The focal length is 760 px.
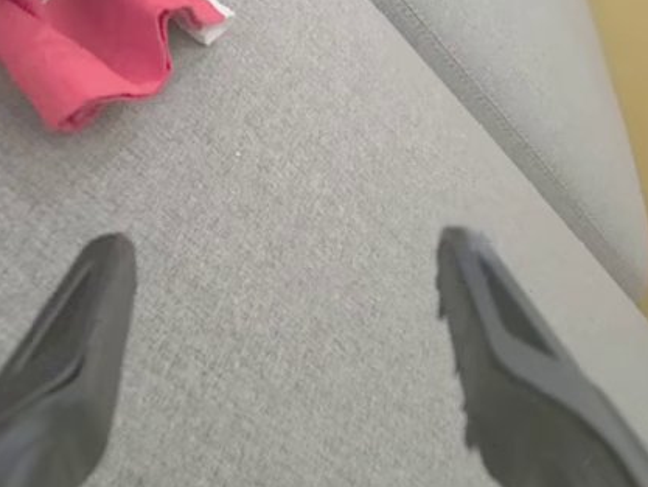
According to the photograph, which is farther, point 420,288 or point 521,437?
point 420,288

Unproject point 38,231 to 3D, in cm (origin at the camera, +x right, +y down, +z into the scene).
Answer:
(-6.7, -0.3, 17.6)

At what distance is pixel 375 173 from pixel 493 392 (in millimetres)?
227

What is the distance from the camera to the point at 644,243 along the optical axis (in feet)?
2.623

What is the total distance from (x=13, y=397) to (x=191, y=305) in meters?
0.126

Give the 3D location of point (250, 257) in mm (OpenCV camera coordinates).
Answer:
(-22, 4, 226)

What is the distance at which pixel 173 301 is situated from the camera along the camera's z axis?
0.198 metres

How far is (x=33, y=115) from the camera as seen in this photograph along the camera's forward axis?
0.188 m

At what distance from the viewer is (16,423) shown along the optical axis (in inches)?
2.86

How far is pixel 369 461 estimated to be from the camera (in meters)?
0.229

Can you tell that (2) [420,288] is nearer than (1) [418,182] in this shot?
Yes

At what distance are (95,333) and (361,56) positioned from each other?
0.966ft

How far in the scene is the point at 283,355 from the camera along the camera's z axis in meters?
0.220

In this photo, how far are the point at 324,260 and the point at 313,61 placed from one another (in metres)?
0.101

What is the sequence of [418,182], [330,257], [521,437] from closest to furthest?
1. [521,437]
2. [330,257]
3. [418,182]

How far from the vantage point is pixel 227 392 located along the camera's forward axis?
0.654 ft

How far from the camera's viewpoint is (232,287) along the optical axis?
21.6 centimetres

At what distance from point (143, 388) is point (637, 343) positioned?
38.1 cm

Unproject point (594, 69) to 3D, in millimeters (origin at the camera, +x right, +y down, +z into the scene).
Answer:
(326, -211, 925)

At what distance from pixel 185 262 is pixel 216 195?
0.029 m

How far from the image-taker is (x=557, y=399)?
7.8 centimetres

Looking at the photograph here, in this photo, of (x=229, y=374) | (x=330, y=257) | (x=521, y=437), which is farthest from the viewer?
(x=330, y=257)

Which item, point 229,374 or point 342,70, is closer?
point 229,374
